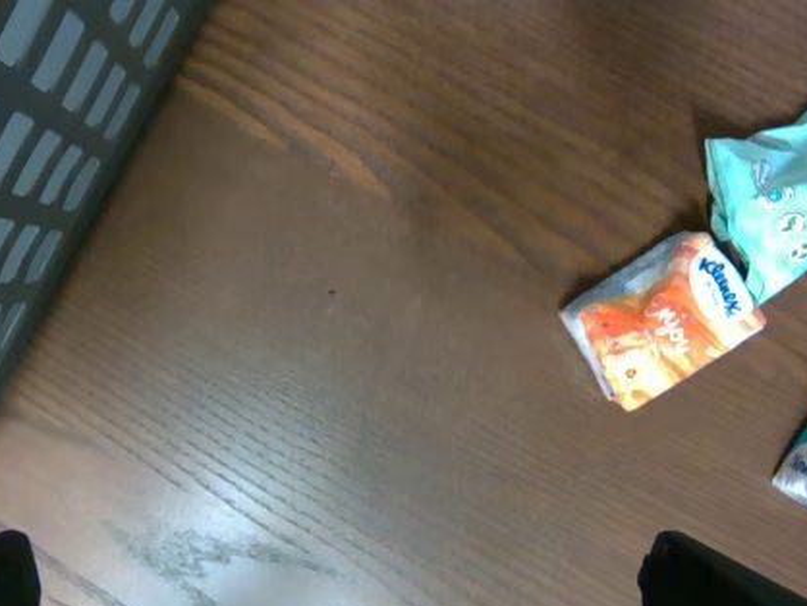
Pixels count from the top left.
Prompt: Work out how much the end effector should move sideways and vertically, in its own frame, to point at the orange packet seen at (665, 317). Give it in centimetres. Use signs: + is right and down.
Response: (14.5, 3.5)

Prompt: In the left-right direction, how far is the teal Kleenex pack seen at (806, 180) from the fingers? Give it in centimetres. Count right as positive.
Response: 20.2

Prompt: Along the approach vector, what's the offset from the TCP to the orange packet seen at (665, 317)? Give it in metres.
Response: 0.180

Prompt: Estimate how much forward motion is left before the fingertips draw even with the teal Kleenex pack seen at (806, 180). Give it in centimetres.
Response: 19.9

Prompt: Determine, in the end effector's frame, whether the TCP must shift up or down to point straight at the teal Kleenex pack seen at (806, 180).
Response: up

